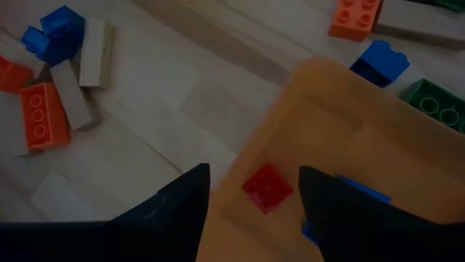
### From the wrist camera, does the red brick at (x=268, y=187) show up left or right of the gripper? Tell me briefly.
With the gripper as reference, the red brick at (x=268, y=187) sits to the right.

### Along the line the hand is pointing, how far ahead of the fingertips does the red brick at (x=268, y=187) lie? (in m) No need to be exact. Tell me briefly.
The axial distance from the jaws to the red brick at (x=268, y=187) is 0.08 metres.

